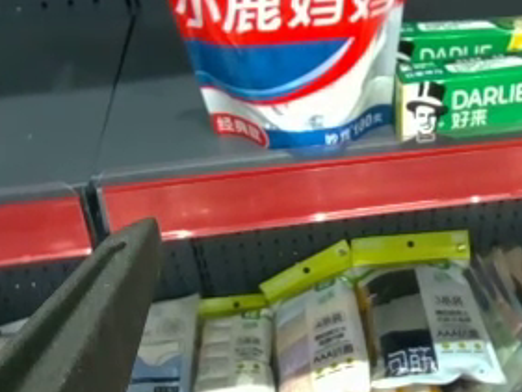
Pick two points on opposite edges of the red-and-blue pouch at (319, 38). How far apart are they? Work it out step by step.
True size ~ 13.1 cm
Edges: (182, 38), (396, 38)
Apparent size = 396 - 182 = 214 px
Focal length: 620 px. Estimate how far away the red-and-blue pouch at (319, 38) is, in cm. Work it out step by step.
Depth = focal length * true size / apparent size = 620 * 13.1 / 214 = 38.0 cm
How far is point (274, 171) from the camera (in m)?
0.40
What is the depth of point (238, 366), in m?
0.75
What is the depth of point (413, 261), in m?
0.80
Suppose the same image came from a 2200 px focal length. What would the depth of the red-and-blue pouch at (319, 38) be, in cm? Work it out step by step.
Depth = focal length * true size / apparent size = 2200 * 13.1 / 214 = 134.7 cm
